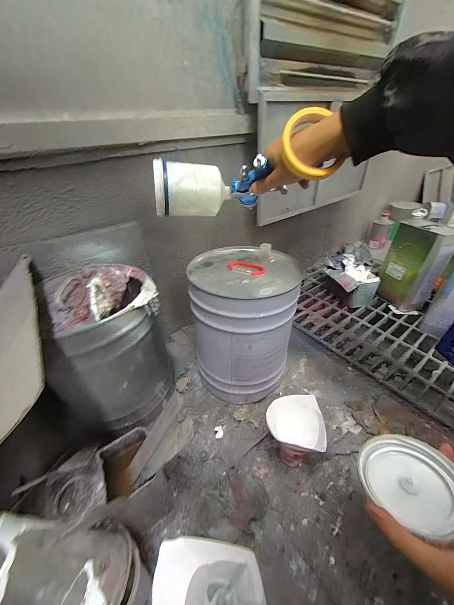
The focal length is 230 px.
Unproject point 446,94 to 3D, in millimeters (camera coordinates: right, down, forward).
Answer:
(193, -183, 205)

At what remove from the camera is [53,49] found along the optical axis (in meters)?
0.405

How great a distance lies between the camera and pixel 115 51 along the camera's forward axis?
1.478 ft

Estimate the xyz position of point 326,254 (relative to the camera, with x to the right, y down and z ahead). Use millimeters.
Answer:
(534, -257, 1246)

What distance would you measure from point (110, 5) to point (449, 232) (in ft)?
3.327

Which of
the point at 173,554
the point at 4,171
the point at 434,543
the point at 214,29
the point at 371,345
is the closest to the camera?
the point at 434,543

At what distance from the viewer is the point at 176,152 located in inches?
22.76

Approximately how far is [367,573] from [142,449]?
1.368 feet

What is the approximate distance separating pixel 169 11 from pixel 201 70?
10.5cm

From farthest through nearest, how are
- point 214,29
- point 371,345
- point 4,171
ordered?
1. point 371,345
2. point 214,29
3. point 4,171

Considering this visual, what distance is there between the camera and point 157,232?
0.660 metres

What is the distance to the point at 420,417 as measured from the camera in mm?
573

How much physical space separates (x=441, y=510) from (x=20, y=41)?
34.52 inches

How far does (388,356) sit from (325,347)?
0.185 m

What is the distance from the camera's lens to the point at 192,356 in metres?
0.759

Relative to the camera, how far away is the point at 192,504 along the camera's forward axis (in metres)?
0.446

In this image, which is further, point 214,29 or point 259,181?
point 214,29

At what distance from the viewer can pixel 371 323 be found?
2.833ft

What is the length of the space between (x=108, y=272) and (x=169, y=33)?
1.731ft

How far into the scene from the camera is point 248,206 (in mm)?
472

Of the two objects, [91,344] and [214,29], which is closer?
[91,344]

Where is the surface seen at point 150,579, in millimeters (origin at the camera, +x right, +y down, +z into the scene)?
(-124, 448, 369)

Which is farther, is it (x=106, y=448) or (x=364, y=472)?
(x=106, y=448)
